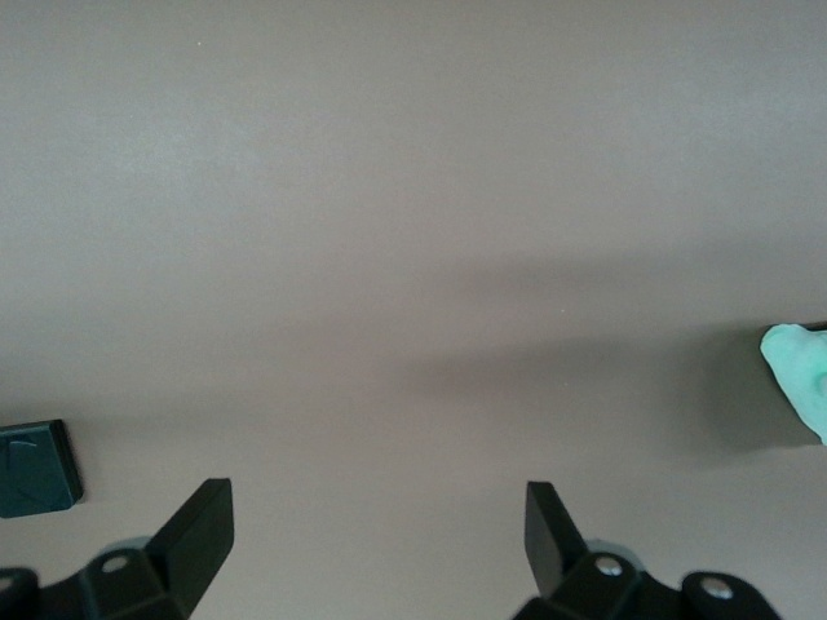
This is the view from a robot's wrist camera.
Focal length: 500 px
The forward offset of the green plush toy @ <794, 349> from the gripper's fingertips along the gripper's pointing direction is 25.3 cm.
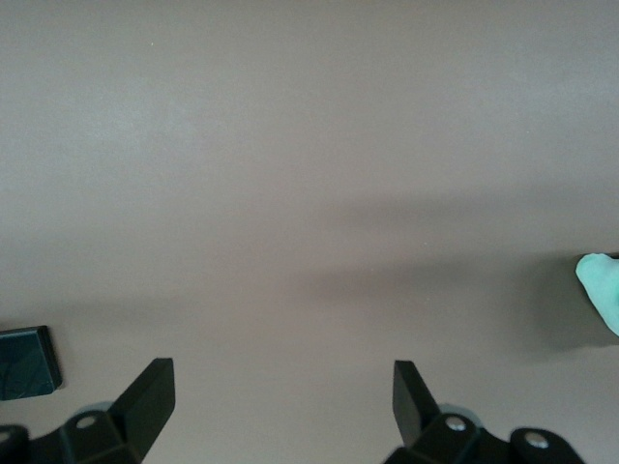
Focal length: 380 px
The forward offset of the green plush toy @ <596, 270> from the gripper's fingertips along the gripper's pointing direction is 25.4 cm.
